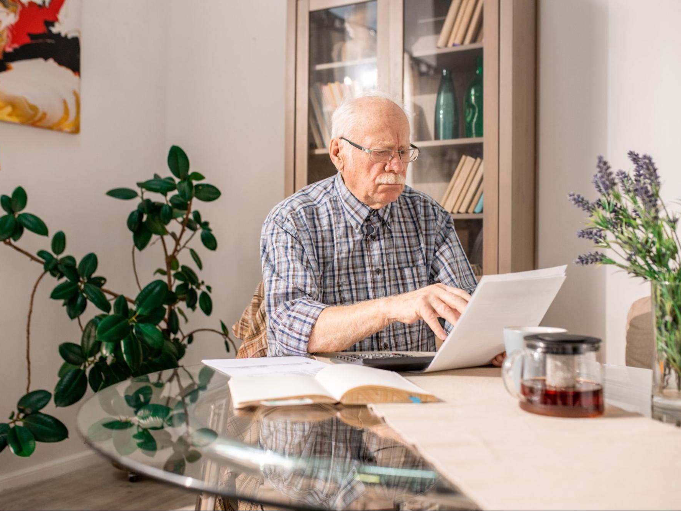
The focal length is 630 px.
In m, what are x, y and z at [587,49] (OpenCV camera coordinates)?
(0.89, -0.74, 2.30)

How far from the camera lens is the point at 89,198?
277 centimetres

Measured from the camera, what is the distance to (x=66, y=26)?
8.64 feet

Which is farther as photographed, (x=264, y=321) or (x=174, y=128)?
(x=174, y=128)

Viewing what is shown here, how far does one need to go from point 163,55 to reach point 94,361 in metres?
1.66

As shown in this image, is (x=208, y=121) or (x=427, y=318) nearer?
(x=427, y=318)

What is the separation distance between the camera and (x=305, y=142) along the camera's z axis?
248cm

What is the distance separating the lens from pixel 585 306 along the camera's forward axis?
232 centimetres

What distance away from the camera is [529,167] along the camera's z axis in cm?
230

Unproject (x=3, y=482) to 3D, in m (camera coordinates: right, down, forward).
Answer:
(-1.28, 0.86, 2.39)

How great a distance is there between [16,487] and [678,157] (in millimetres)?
2700

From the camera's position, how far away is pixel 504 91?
6.97 ft

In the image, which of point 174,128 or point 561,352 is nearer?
point 561,352

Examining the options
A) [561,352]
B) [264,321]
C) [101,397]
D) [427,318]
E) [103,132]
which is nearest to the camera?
[561,352]

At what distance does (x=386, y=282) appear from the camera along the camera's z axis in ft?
5.72

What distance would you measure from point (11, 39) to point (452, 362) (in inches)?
86.6

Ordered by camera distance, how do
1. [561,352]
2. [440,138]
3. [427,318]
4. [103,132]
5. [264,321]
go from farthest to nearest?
[103,132] > [440,138] > [264,321] > [427,318] > [561,352]

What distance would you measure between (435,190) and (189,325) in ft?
5.02

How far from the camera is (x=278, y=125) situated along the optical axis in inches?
117

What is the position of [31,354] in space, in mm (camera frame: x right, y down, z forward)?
(-1256, 404, 2559)

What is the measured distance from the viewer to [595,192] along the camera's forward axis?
2.30 meters

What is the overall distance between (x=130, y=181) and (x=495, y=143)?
5.71 feet

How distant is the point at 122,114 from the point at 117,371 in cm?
128
